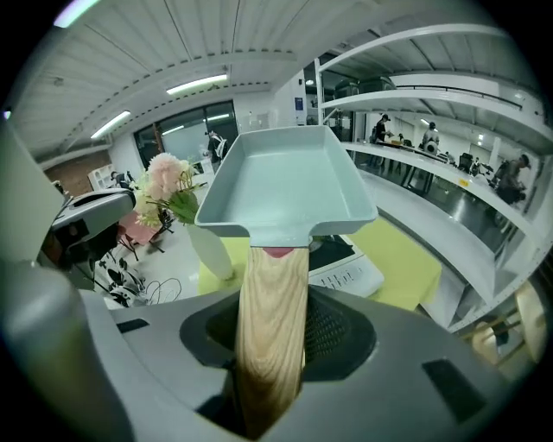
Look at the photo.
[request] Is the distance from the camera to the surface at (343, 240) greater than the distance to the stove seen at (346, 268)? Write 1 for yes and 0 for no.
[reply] 1
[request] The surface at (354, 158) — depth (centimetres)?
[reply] 157.7 centimetres.
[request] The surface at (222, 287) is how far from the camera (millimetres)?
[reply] 353 millimetres.
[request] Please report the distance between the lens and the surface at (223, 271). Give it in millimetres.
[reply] 352 millimetres.
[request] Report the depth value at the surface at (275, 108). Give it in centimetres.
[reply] 336.2 centimetres.
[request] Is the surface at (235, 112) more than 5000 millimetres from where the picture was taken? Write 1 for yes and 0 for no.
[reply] 0
